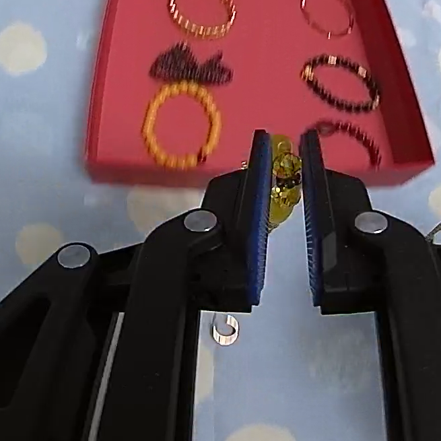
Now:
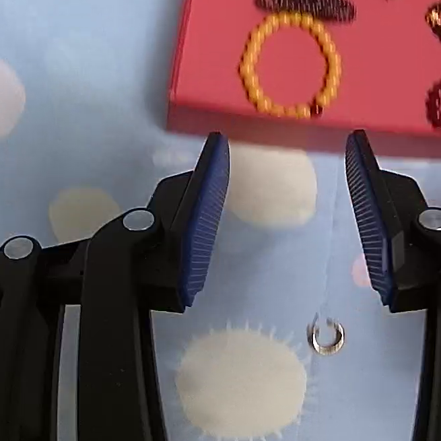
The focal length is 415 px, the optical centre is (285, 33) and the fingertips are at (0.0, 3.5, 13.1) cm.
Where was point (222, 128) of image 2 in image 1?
[133, 177]
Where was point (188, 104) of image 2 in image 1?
[105, 160]
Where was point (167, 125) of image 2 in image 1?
[92, 177]
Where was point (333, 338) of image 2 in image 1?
[230, 330]
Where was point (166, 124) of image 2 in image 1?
[92, 176]
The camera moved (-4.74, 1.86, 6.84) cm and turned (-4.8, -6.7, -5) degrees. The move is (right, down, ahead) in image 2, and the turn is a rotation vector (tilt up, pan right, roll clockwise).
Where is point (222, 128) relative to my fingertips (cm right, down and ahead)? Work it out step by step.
Match in image 1: (133, 177)
Lens distortion: too large to triangulate
Depth ≈ 17.7 cm
Right of the camera ≈ -2.8 cm
Down from the camera ≈ 4.2 cm
Offset = (right, down, depth) - fingertips = (-2.8, 4.2, 17.7) - (0.0, 3.5, 13.1) = (-2.8, 0.7, 4.6) cm
Would closing now pinch that exact spot? no
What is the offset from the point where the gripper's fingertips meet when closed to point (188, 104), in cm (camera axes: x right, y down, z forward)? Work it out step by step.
Match in image 1: (105, 160)
Lens distortion: too large to triangulate
Depth ≈ 15.3 cm
Right of the camera = (x - centre x) * depth / focal length = (188 - 285) * 15.3 / 415 = -3.6 cm
Down from the camera = (y - centre y) * depth / focal length = (104 - 33) * 15.3 / 415 = 2.6 cm
Offset = (right, down, depth) - fingertips = (-3.6, 2.6, 15.3) - (0.0, 3.5, 13.1) = (-3.6, -0.9, 2.2) cm
Would closing now pinch that exact spot? no
